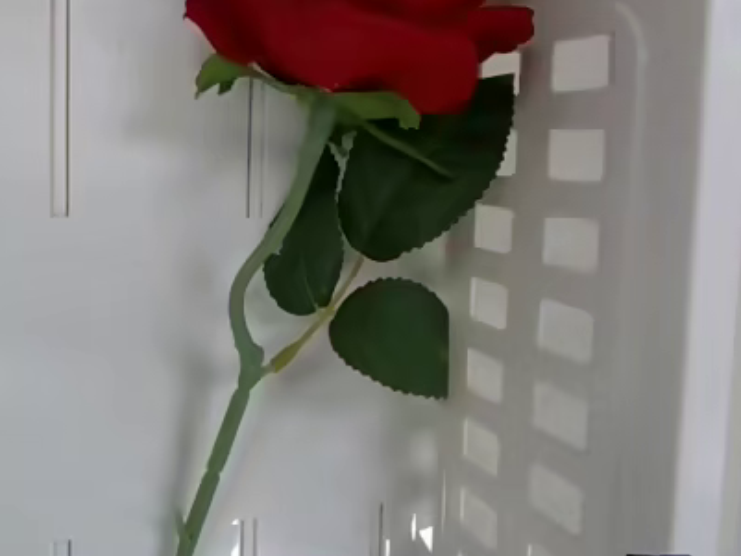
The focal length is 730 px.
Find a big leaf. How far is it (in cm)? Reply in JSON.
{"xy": [385, 204], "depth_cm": 23.1}
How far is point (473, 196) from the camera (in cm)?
22.4
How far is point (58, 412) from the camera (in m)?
0.228
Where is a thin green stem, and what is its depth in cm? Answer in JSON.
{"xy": [320, 126], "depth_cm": 23.5}
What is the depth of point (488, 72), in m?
0.237
